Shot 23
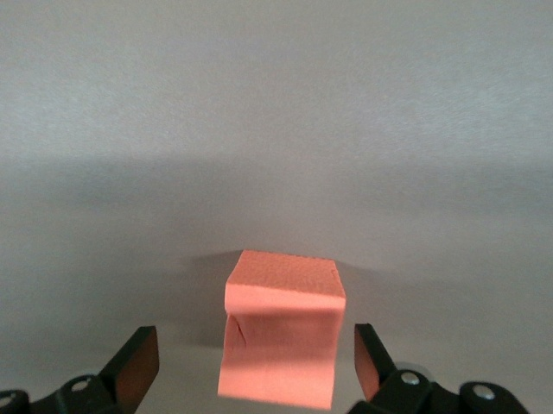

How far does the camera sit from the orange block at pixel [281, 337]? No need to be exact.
153 millimetres
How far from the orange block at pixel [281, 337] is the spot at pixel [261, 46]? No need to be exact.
156 millimetres
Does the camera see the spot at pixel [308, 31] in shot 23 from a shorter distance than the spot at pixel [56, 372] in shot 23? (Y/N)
Y
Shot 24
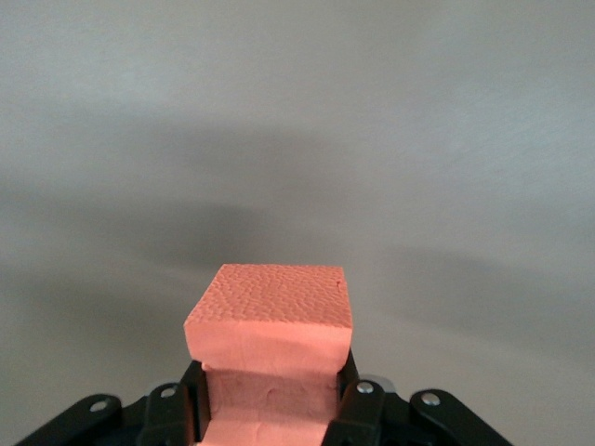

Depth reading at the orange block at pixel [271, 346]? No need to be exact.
123 millimetres
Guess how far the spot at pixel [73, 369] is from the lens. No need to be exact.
416 millimetres
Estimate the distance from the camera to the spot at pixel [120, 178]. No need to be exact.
348 millimetres
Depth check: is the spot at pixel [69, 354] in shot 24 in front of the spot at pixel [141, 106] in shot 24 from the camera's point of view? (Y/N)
N
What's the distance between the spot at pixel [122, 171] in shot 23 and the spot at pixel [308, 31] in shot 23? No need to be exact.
138 millimetres
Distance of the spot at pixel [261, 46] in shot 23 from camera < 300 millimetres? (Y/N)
Y
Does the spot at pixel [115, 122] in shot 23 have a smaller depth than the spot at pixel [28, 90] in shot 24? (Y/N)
Y
